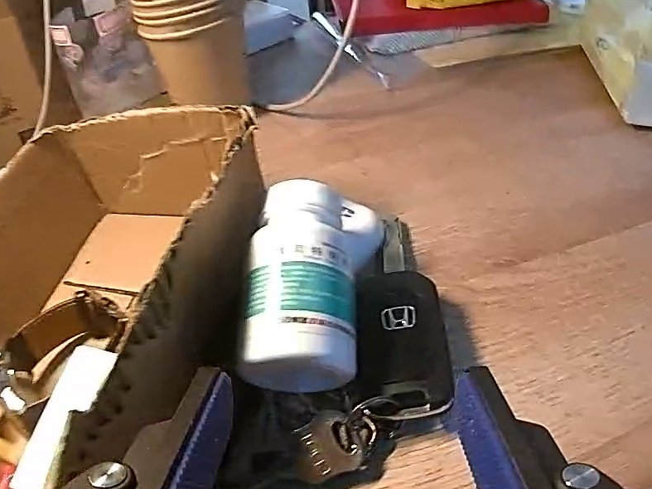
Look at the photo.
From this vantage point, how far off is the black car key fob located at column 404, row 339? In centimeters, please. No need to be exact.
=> The black car key fob located at column 404, row 339 sits about 19 centimeters away.
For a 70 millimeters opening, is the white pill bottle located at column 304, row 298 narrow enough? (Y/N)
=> Y.
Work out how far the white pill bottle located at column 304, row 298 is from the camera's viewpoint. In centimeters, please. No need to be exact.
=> Roughly 17 centimeters.
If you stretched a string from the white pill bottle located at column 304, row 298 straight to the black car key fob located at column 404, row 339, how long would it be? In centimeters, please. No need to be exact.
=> Around 4 centimeters.
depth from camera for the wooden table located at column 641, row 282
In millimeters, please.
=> 216 millimeters or so.
